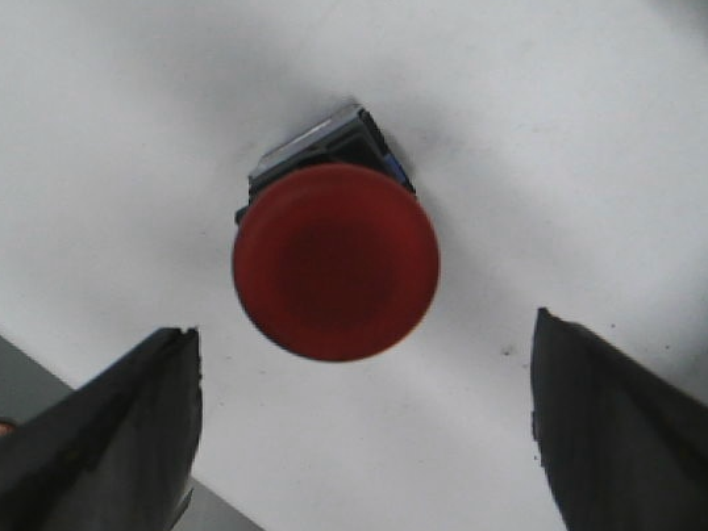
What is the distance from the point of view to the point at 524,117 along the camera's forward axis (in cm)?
18.6

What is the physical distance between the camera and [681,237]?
202mm

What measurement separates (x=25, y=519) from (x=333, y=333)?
0.067 m

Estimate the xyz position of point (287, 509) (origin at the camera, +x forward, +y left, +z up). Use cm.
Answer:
(23.2, 2.3, -8.4)

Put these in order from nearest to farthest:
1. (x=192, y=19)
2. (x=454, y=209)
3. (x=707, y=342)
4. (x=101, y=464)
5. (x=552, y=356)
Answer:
(x=101, y=464)
(x=552, y=356)
(x=192, y=19)
(x=454, y=209)
(x=707, y=342)

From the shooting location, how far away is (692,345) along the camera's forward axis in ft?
0.708

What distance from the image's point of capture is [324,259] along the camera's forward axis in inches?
4.65

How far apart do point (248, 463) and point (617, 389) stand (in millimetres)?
160

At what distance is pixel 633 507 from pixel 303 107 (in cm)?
13.3

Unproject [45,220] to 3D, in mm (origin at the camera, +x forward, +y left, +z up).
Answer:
(191, 90, 13)

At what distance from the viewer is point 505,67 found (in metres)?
0.180

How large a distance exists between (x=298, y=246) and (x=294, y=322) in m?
0.015

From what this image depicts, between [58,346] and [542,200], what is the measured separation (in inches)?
6.15

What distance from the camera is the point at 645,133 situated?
0.189 m

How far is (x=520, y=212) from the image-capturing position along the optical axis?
19.6cm

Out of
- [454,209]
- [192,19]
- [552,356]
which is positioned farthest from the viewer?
[454,209]

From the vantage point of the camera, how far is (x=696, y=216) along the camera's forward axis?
7.84 inches

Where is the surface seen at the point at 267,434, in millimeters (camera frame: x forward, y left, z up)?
(221, 29, -56)

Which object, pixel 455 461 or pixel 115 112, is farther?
pixel 455 461

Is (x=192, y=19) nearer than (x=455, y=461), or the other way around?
(x=192, y=19)

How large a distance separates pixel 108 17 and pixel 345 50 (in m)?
0.064

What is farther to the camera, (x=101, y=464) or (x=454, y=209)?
(x=454, y=209)

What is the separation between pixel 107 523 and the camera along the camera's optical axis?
0.080m
